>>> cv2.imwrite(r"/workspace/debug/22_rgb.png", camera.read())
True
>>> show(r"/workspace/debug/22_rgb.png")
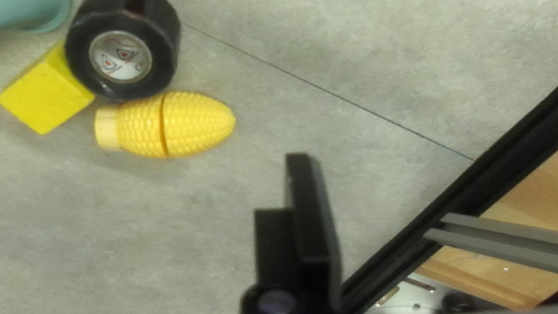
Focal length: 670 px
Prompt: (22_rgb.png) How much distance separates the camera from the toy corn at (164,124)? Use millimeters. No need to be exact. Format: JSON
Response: {"result_mm": 362}

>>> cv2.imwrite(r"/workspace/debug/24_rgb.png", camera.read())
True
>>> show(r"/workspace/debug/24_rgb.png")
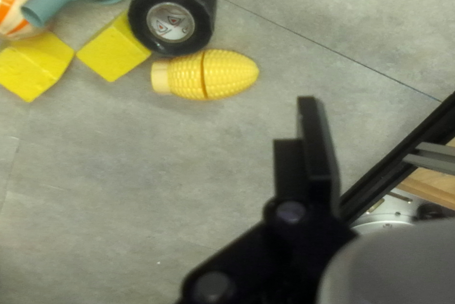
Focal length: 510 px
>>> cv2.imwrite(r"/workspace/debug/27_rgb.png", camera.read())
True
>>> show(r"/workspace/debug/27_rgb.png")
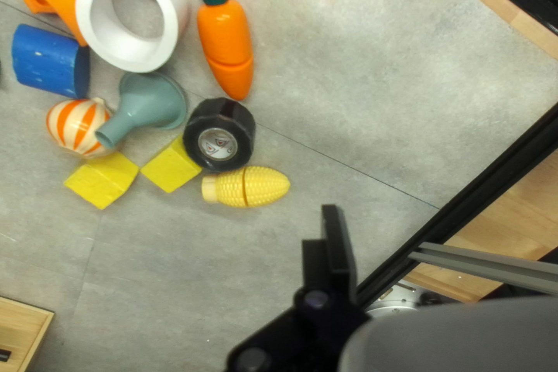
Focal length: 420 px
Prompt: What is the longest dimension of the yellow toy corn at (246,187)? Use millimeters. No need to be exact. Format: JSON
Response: {"result_mm": 79}

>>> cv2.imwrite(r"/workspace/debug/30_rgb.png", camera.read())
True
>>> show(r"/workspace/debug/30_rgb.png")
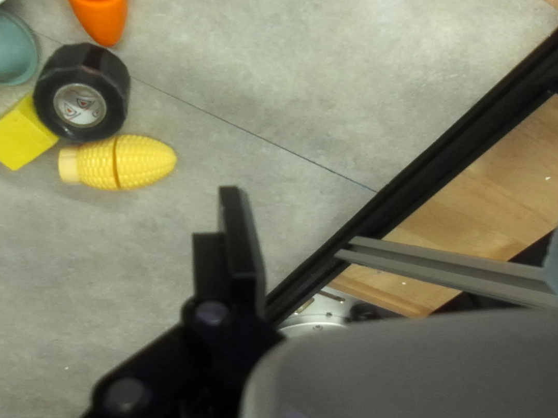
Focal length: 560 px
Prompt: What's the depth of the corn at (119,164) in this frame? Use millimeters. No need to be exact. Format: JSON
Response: {"result_mm": 362}

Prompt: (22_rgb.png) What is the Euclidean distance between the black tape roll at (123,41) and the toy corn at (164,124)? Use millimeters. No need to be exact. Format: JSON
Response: {"result_mm": 54}

